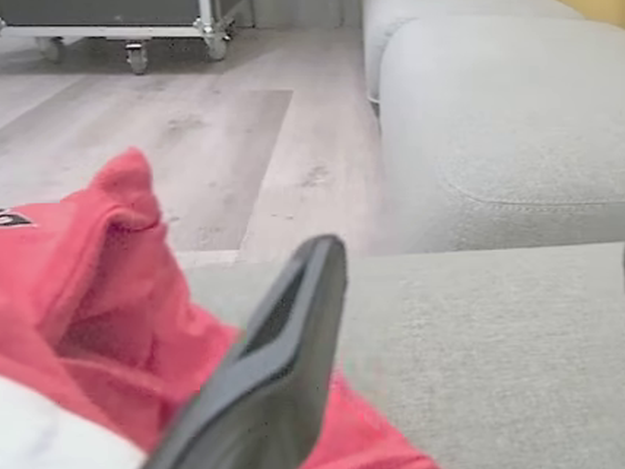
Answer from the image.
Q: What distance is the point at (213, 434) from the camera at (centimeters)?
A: 7.9 centimeters
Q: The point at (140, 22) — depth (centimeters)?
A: 255.4 centimeters
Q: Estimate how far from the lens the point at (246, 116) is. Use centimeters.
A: 209.3 centimeters
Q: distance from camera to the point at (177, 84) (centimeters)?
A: 247.7 centimeters
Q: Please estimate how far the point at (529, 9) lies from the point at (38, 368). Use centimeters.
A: 178.5 centimeters
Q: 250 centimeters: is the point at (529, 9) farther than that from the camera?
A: no
